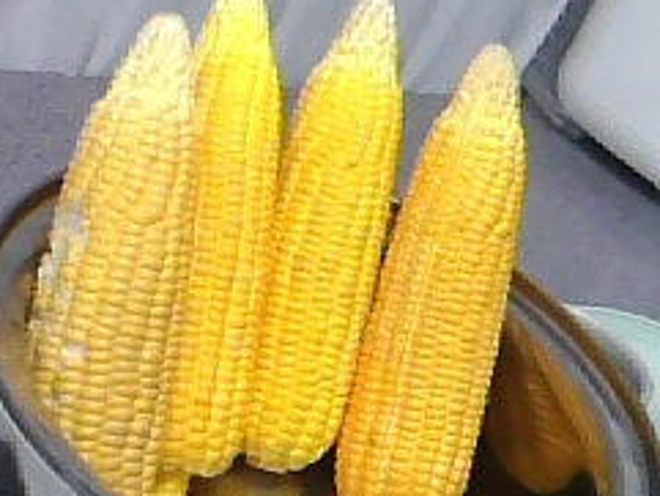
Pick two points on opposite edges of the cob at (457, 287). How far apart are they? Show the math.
Actual size ≈ 4.7 cm
Opposite edges: (383, 269), (505, 299)
Apparent size = sqrt((505 - 383)^2 + (299 - 269)^2) = 126 px
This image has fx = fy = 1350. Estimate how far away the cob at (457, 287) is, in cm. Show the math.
Distance = focal length * actual size / apparent size = 1350 * 4.7 / 126 = 50.4 cm
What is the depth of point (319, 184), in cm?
49.8
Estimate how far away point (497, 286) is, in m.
0.505
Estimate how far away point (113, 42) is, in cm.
84.9
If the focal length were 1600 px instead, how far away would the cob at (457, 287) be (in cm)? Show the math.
Distance = focal length * actual size / apparent size = 1600 * 4.7 / 126 = 59.7 cm
